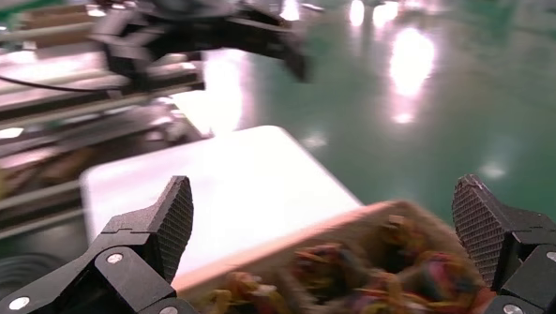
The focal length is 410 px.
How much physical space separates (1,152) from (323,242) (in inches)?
70.21

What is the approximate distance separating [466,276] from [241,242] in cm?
44.2

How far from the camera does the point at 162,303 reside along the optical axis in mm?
84

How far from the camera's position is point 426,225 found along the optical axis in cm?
51.3

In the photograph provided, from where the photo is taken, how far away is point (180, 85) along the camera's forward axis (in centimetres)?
146.5

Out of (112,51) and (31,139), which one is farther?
(31,139)

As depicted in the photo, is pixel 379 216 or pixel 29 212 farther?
pixel 29 212

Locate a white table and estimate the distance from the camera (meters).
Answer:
(214, 184), 0.981 meters

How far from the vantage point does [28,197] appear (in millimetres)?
1462

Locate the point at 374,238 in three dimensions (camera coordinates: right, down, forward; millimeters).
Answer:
(125, 106, 523)

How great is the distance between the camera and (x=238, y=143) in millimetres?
1143

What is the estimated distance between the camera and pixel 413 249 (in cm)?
49.0

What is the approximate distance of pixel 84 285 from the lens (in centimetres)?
9.9

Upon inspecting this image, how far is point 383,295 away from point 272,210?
0.483m

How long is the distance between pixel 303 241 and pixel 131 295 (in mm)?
408

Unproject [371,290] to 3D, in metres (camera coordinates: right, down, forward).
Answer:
(0.101, 0.142, 0.430)

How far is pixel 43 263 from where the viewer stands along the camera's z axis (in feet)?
3.412

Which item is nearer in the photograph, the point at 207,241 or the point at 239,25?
the point at 239,25
